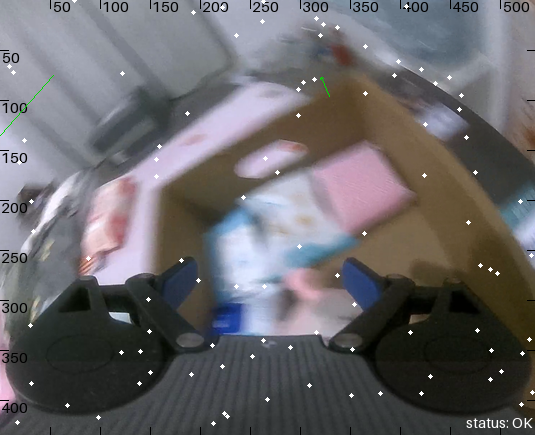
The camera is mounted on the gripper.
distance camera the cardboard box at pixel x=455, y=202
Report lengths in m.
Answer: 0.18 metres
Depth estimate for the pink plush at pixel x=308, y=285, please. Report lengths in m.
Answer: 0.21 metres
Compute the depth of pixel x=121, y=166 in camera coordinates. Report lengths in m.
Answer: 1.84 metres
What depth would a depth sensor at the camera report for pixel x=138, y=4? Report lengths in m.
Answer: 1.42 metres
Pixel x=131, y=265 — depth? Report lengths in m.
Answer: 0.47 metres
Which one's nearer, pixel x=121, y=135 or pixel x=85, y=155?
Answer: Pixel x=121, y=135
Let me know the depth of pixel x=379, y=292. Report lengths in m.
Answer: 0.09 metres
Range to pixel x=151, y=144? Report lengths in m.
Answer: 1.80 metres
